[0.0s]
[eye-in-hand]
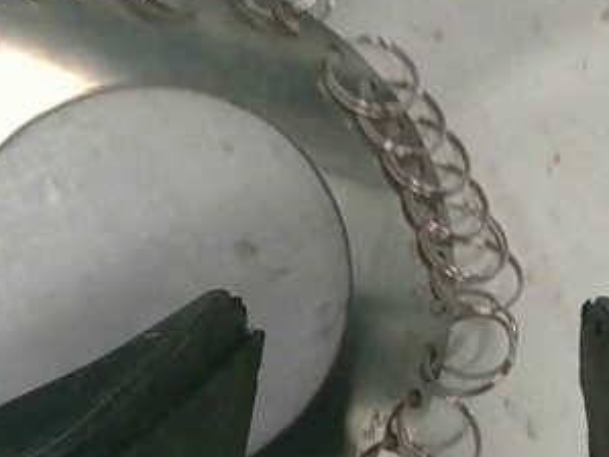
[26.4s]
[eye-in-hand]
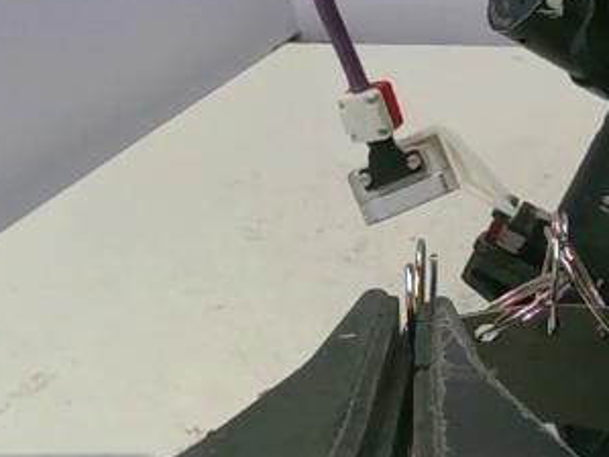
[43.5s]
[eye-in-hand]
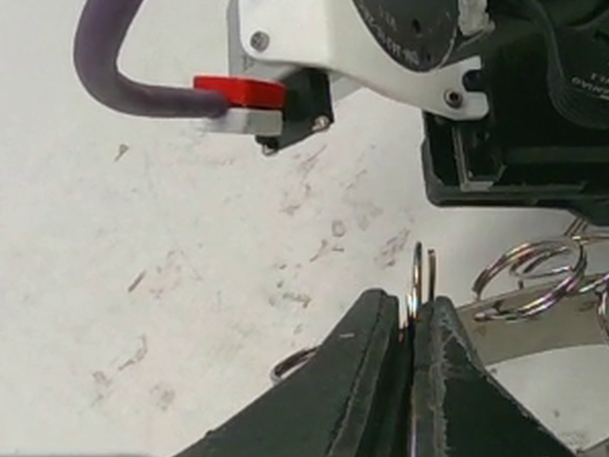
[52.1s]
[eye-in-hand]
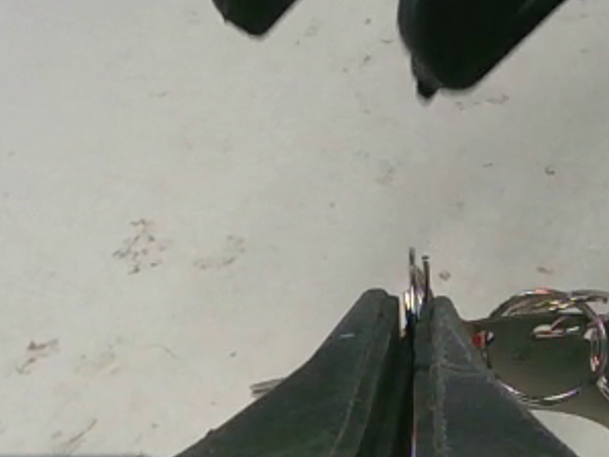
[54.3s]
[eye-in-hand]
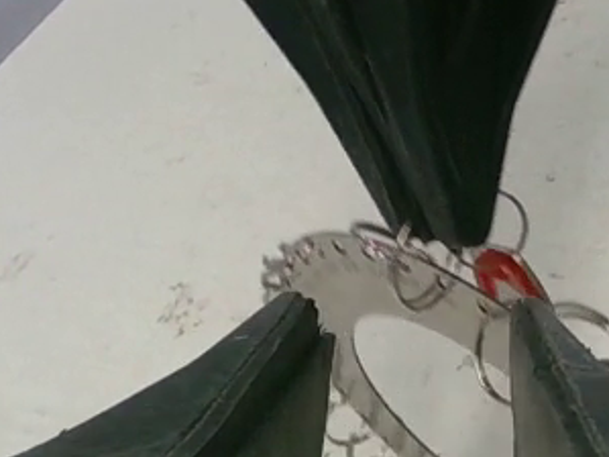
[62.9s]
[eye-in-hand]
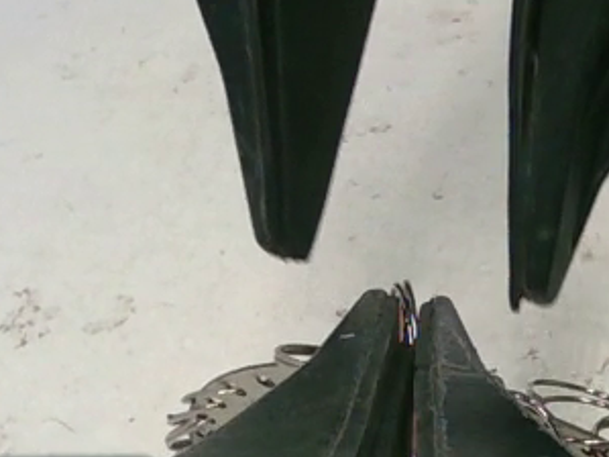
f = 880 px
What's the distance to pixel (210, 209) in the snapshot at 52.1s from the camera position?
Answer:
458 millimetres.
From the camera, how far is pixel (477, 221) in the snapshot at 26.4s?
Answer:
578 millimetres.
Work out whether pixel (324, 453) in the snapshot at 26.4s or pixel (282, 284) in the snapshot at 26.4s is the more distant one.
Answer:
Pixel (282, 284) in the snapshot at 26.4s.
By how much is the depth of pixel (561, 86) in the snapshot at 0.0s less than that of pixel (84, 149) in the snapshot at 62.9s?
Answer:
302 millimetres.
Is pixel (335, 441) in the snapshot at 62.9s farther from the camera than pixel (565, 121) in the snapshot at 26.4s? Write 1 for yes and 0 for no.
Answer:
0
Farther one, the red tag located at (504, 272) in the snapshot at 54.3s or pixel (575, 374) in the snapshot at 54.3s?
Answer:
The red tag located at (504, 272) in the snapshot at 54.3s.
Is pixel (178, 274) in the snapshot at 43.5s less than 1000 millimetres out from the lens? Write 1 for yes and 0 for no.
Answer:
1
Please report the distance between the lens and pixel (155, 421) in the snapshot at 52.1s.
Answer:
373 millimetres.
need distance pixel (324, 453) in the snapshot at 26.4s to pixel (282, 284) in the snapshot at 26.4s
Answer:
499 millimetres.
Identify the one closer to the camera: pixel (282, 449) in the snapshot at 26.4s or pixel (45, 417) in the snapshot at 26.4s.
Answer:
Pixel (282, 449) in the snapshot at 26.4s.
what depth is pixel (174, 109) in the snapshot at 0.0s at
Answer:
201 millimetres.
